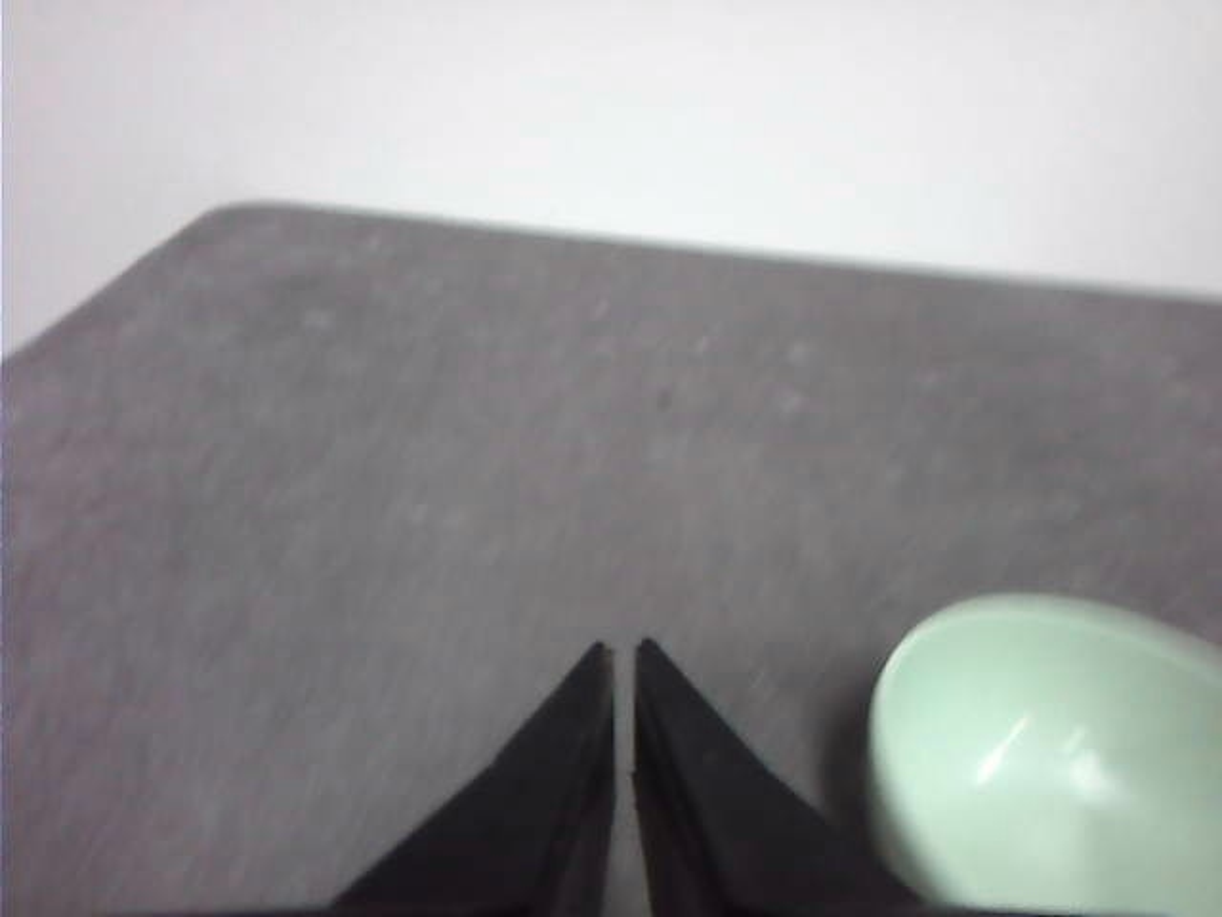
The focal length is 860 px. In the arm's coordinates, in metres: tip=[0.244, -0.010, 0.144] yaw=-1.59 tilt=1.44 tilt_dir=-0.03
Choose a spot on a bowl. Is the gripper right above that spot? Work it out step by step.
Bowl: at (1047, 753)
Spot straight below the gripper: below the image
Gap right in the image ≈ 0.143 m
Gap up in the image ≈ 0.108 m
Image right, in the arm's axes = (cos(yaw), sin(yaw)) = (cos(-1.59), sin(-1.59)) = (-0.019, -1.000)
Image up, in the arm's axes = (-sin(yaw), cos(yaw)) = (1.000, -0.019)
Move = gap right * image right + gap up * image up = 0.143 * (-0.019, -1.000) + 0.108 * (1.000, -0.019) = (0.105, -0.145) m
Target = tip + move = (0.244, -0.010) + (0.105, -0.145) = (0.349, -0.155) m
Length of the move = sqrt(0.105^2 + (-0.145)^2) = 0.179 m
Lined up (within 0.02 m)? 0.179 >= 0.02, so no
